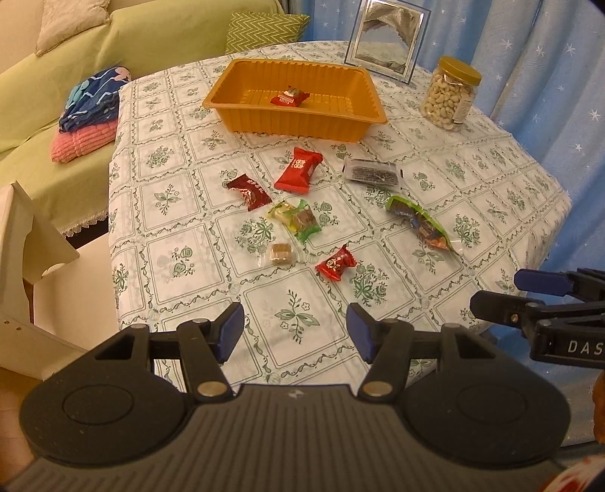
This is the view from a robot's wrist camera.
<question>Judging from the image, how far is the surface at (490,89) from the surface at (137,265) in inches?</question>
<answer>34.5 inches</answer>
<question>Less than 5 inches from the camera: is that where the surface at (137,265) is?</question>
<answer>no</answer>
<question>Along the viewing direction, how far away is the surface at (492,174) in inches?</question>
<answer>16.7 inches</answer>
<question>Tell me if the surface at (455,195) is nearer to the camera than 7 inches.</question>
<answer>no</answer>
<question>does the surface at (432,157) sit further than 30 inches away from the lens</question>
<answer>no</answer>
